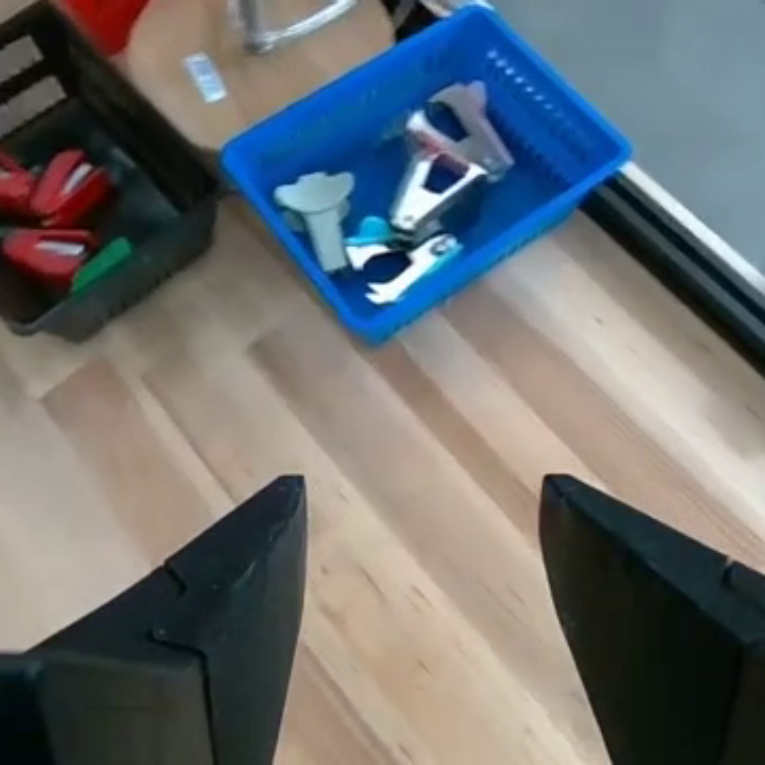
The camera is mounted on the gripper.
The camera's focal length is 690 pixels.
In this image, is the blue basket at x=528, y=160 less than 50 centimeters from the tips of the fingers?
yes

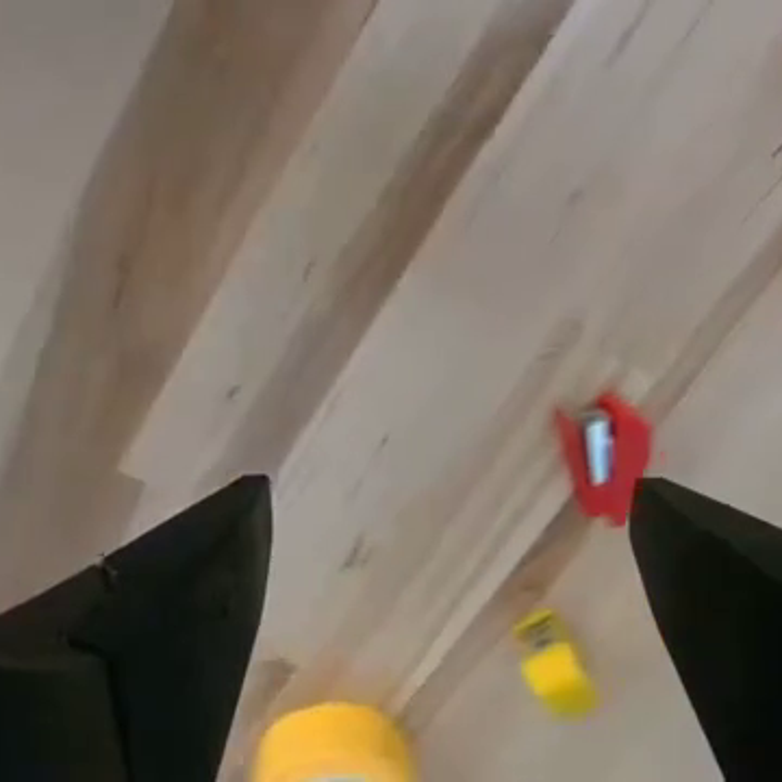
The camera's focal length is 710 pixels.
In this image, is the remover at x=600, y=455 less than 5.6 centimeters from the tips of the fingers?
no

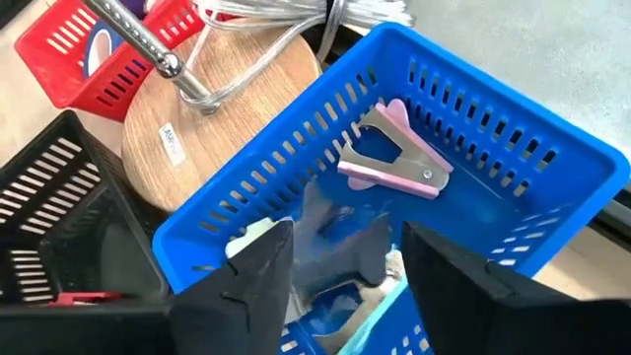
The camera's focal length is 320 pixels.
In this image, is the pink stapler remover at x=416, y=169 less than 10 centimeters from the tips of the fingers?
yes

